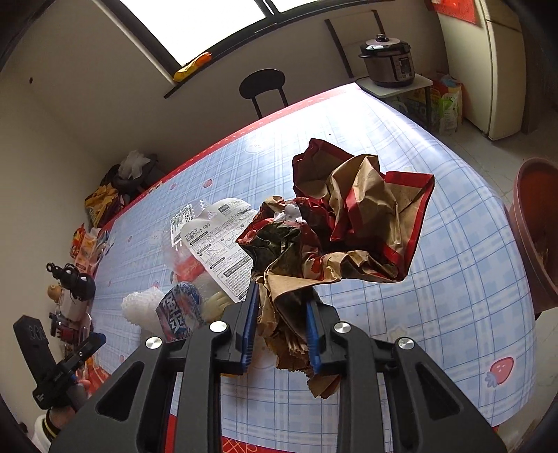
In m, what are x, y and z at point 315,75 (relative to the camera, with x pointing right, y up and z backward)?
(0.234, 0.966, -1.054)

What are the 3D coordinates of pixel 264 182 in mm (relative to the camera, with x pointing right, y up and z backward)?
(-23, 85, -365)

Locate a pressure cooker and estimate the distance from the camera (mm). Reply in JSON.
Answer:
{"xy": [387, 63], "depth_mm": 694}

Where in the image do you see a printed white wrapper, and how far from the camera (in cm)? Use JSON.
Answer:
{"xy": [216, 244], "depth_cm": 26.8}

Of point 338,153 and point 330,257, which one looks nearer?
point 330,257

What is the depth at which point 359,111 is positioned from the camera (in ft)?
1.13

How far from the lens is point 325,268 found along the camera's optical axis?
12.1cm

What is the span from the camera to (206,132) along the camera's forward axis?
4.130ft

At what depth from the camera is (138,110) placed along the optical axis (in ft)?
3.31

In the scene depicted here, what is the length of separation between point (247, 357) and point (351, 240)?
0.304 ft

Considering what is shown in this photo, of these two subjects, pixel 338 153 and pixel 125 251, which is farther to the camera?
pixel 125 251

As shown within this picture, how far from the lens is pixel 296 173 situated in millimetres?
167

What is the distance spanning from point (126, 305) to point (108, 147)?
4.909 feet

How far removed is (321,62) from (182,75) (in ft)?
2.74

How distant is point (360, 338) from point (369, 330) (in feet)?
0.45

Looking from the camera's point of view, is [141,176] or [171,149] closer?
[141,176]

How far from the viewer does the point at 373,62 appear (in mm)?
744

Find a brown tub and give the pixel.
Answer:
[537,230]

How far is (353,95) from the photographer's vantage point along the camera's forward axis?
383mm

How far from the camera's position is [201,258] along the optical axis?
254mm
